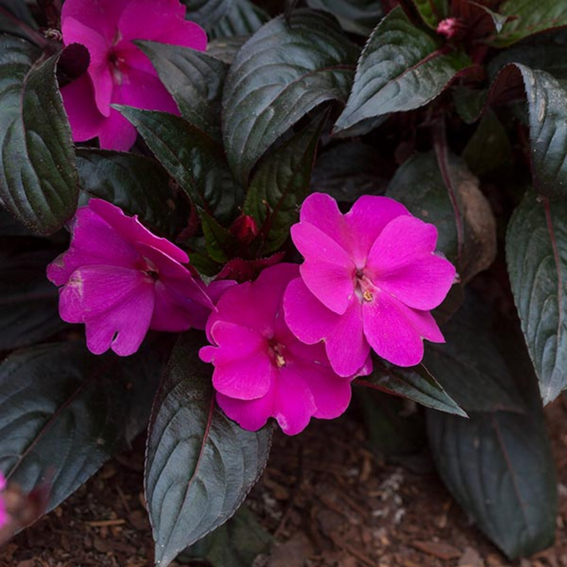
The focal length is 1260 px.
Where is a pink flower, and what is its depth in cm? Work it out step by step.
Pixel: (365, 281)
Edges: (331, 198), (391, 361)
Span in pixels = √((391 - 331)² + (361 - 198)²) = 174 px
True span ≈ 5.9 cm
Distance from the camera = focal length × true span / span in pixels = 1260 × 5.9 / 174 = 42.7 cm
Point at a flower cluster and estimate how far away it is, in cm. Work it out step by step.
Pixel: (271, 312)
Edges: (62, 295), (439, 304)
Span in pixels = √((439 - 62)² + (304 - 295)²) = 377 px
True span ≈ 12.9 cm
Distance from the camera = focal length × true span / span in pixels = 1260 × 12.9 / 377 = 43.1 cm
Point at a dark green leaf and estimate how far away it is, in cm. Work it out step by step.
Pixel: (282, 82)
Edges: (227, 154), (333, 20)
Span in pixels = √((333 - 227)² + (154 - 20)²) = 171 px
True span ≈ 6.2 cm
Distance from the camera = focal length × true span / span in pixels = 1260 × 6.2 / 171 = 45.7 cm
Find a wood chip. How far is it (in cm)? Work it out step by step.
Pixel: (437, 549)
Edges: (411, 544), (460, 554)
Span in pixels = √((460 - 411)² + (554 - 544)²) = 50 px
True span ≈ 2.2 cm
Distance from the camera = focal length × true span / span in pixels = 1260 × 2.2 / 50 = 55.4 cm
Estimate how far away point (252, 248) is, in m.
0.46
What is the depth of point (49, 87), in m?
0.43
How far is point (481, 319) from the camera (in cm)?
57.1
